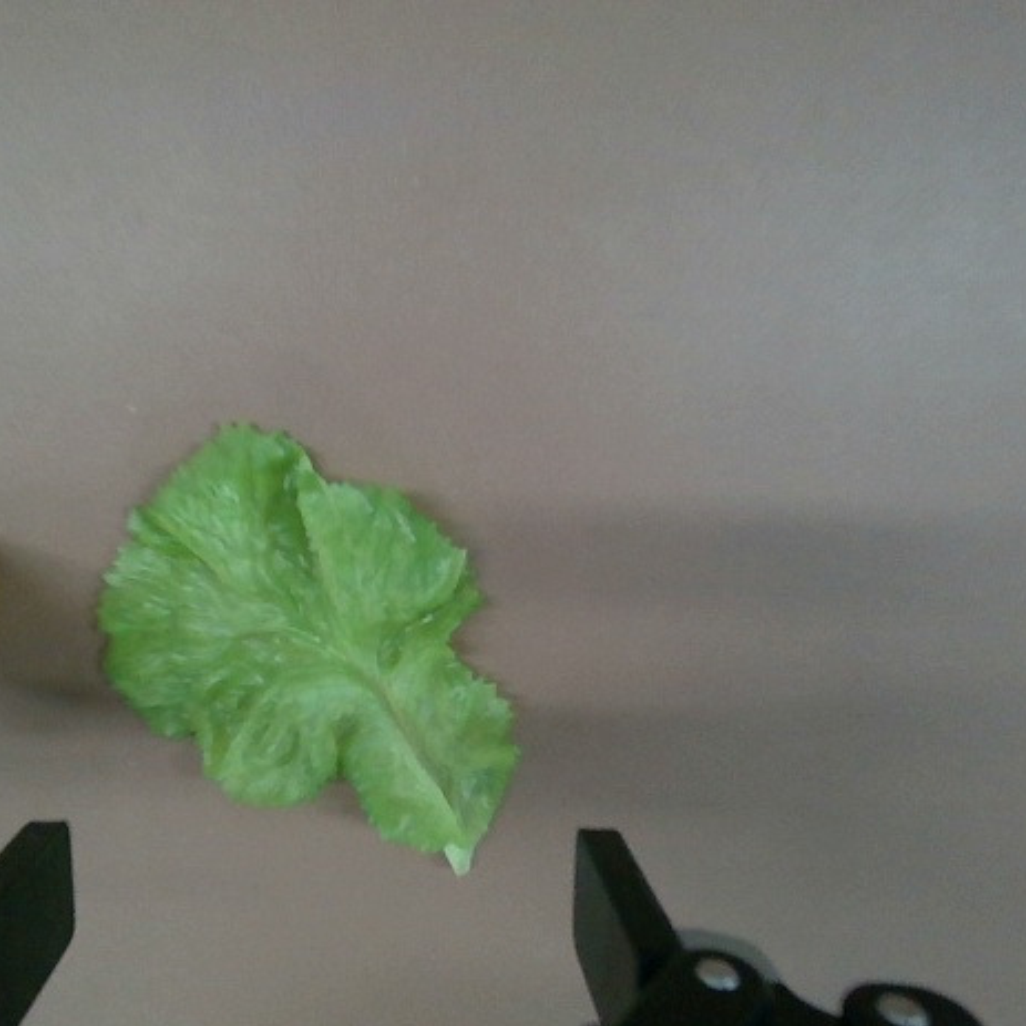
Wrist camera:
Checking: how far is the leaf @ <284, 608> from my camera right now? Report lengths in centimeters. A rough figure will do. 28
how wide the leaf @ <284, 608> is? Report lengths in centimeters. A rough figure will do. 14
